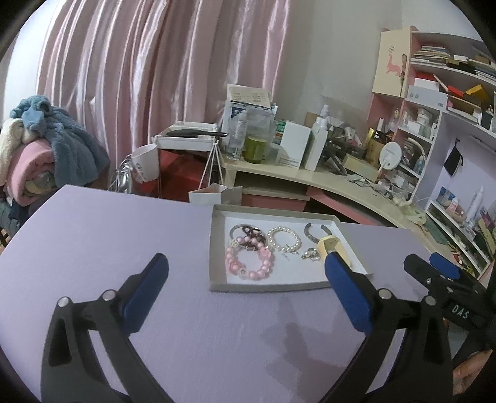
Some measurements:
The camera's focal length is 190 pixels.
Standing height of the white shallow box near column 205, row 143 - 9 cm.
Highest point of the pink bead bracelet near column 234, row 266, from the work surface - 2 cm.
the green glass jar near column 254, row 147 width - 8 cm.
